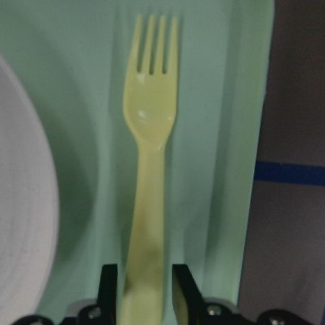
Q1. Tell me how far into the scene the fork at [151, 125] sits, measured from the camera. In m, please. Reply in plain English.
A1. 0.155 m.

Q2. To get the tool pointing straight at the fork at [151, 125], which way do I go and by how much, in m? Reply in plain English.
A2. Shift 0.003 m right and 0.079 m up.

